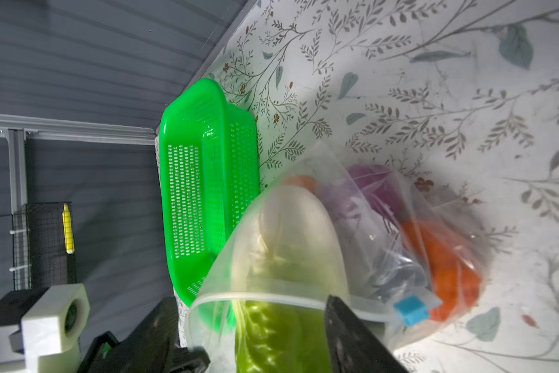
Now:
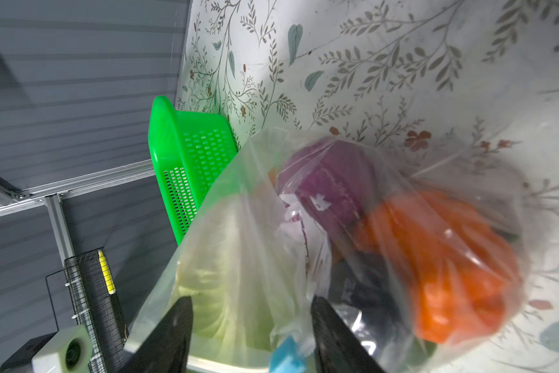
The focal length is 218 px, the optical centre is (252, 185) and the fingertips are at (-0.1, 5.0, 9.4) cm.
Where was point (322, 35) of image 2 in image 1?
[373, 90]
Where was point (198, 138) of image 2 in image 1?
[234, 128]
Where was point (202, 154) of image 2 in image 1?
[234, 143]
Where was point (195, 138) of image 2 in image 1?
[232, 127]
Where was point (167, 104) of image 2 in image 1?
[219, 90]
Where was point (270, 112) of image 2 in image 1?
[304, 129]
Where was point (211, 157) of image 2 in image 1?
[239, 147]
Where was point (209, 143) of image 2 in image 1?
[240, 135]
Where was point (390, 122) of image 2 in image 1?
[407, 167]
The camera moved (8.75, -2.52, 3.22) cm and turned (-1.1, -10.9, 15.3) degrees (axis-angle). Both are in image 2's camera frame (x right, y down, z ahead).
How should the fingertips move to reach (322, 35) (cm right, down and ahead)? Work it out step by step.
Same point in image 1: (373, 90)
Lens distortion: small
Without the rotation = (373, 90) rotated by (1.1, 10.9, -15.3) degrees = (399, 34)
Parallax in x = 399 - 322 = 77 px
Pixels from centre = 399 - 252 = 147 px
Depth = (focal length * move right - pixels from centre * move ahead) / parallax = (218 * 8.75 - 147 * 3.22) / 77 = (1907.5 - 473.34) / 77 = 1434.16 / 77 = 18.6 cm
Right of the camera ≈ 6.1 cm
Down from the camera ≈ -12.0 cm
Offset = (right, down, depth) - fingertips = (6.1, -12.0, 18.6) - (-0.1, 5.0, 9.4) = (6.2, -17.0, 9.2) cm
Is that point where the fingertips would close? no
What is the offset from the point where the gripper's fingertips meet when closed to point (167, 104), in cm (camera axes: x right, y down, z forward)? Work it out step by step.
Same point in image 1: (219, 90)
Lens distortion: small
Without the rotation = (219, 90) rotated by (1.1, 10.9, -15.3) degrees = (236, 94)
Parallax in x = 236 - 167 = 69 px
Pixels from centre = 236 - 252 = -16 px
Depth = (focal length * move right - pixels from centre * move ahead) / parallax = (218 * 8.75 - (-16) * 3.22) / 69 = (1907.5 - (-51.52)) / 69 = 1959.02 / 69 = 28.4 cm
Right of the camera ≈ -10.9 cm
Down from the camera ≈ -9.8 cm
Offset = (right, down, depth) - fingertips = (-10.9, -9.8, 28.4) - (-0.1, 5.0, 9.4) = (-10.8, -14.8, 19.0) cm
Is that point where the fingertips would close? no
